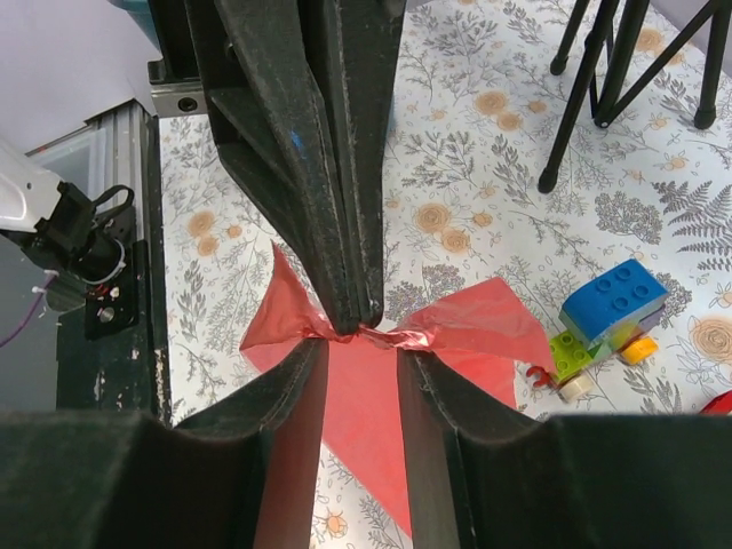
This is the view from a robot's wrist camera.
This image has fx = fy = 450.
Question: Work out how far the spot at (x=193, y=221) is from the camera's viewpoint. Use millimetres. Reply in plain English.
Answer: The distance from the camera to the spot at (x=193, y=221) is 595 mm.

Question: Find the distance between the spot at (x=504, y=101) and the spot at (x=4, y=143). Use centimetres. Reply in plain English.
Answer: Straight-line distance, the spot at (x=504, y=101) to the spot at (x=4, y=143): 53.9 cm.

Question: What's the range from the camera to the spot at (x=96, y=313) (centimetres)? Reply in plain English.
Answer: The spot at (x=96, y=313) is at a depth of 55.8 cm.

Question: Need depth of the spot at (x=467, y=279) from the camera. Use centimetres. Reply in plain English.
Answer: From where the picture was taken, the spot at (x=467, y=279) is about 46.5 cm away.

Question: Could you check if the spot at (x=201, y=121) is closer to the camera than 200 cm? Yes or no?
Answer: yes

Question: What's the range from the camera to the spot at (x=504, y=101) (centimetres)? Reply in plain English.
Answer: Along the camera's viewing axis, the spot at (x=504, y=101) is 56.0 cm out.

